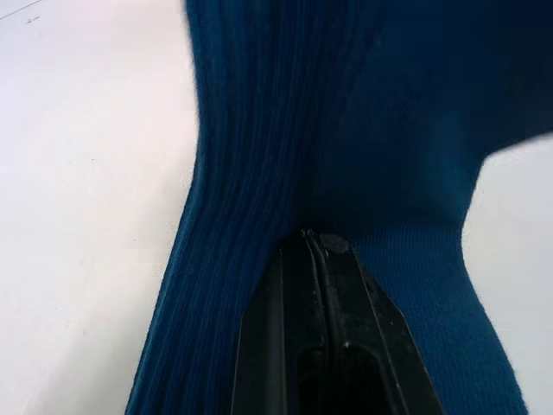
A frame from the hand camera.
Question: Does the ribbed fabric @ (x=345, y=129) sit beyond the 100 mm mark from the camera?
[a] No [b] Yes
Answer: [a]

Question: Range to the spot at pixel (x=170, y=383)?
[a] 66 mm [b] 16 mm [c] 32 mm
Answer: [a]

Question: Please report the distance between the lens and the spot at pixel (x=362, y=119).
[a] 117 mm [b] 76 mm [c] 180 mm
Answer: [b]

Question: At what distance from the camera does the spot at pixel (x=266, y=86) appear?
[a] 61 mm [b] 251 mm [c] 124 mm [d] 508 mm
Answer: [a]

